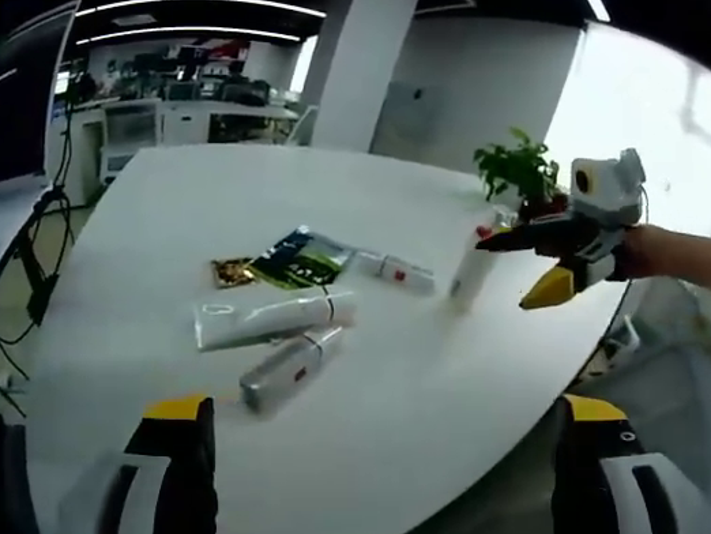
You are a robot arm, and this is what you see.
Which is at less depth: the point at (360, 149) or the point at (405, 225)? the point at (405, 225)
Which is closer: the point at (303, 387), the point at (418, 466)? the point at (418, 466)
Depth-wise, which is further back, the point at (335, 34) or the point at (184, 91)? the point at (184, 91)
